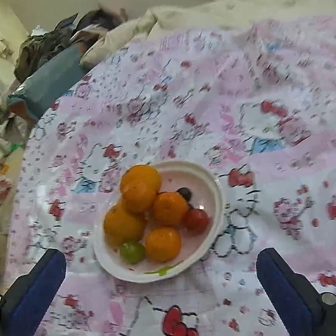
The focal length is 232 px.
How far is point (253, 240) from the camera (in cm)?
24.7
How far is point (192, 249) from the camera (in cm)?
27.3
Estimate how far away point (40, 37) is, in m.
0.787
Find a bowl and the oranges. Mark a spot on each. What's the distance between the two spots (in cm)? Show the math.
Bowl: at (217, 213), depth: about 27.7 cm
Oranges: at (163, 242), depth: about 27.2 cm
Difference in the image plane: about 7.5 cm
Depth difference = 27.7 - 27.2 = 0.5 cm
Distance = sqrt(difference in the image plane^2 + depth difference^2) = sqrt(7.5^2 + 0.5^2) = 7.5 cm
